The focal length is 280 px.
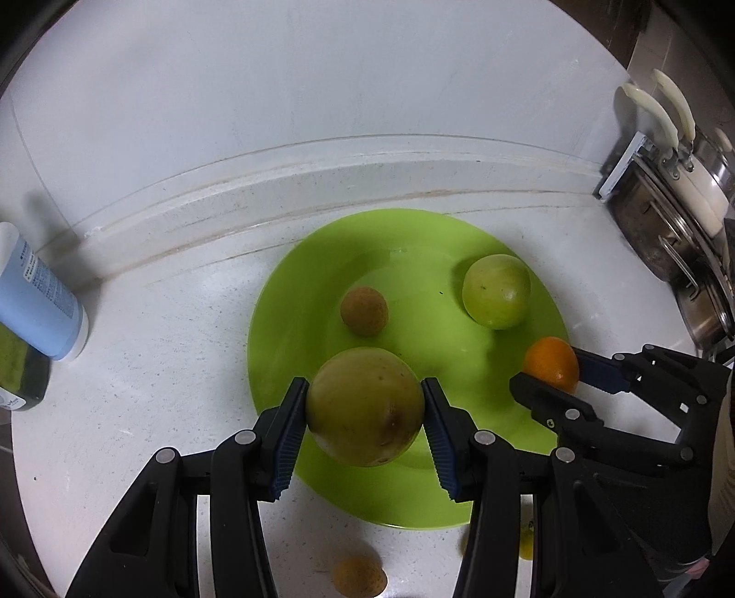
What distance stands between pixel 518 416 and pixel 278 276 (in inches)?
7.04

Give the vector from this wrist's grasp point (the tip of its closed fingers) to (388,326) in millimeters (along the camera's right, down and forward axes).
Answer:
(16, -26, 51)

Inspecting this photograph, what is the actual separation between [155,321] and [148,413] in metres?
0.07

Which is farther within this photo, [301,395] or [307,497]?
[307,497]

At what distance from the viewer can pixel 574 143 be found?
0.26 m

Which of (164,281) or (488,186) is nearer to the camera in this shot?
(164,281)

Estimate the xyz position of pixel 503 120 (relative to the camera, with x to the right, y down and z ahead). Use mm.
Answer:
(142, -196, 214)

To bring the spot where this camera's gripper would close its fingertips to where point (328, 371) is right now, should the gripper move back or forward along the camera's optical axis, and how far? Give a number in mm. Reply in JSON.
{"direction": "back", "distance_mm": 31}

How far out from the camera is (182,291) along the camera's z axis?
0.18 meters

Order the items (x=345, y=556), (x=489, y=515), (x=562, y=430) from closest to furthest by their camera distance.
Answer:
(x=489, y=515) < (x=562, y=430) < (x=345, y=556)

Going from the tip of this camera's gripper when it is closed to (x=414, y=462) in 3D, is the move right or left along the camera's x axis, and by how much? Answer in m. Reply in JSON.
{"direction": "right", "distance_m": 0.028}

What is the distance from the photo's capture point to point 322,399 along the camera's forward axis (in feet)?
0.31

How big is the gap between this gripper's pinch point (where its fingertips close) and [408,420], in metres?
0.04

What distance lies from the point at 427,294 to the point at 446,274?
25 millimetres

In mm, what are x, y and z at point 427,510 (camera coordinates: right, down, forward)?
(33, 103, 118)

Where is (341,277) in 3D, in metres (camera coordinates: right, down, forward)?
(-0.016, -0.024, 0.189)

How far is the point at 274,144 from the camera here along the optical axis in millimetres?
179

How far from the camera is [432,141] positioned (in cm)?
22.1

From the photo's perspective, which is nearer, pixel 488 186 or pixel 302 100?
pixel 302 100

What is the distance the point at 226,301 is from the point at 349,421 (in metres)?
0.14

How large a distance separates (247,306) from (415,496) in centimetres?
15.9

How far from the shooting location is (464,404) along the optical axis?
16.1 centimetres

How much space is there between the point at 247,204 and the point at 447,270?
165 millimetres

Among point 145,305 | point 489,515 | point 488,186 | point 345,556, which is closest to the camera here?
point 489,515

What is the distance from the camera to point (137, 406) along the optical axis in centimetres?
13.8

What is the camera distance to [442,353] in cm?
17.7

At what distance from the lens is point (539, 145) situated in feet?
0.83
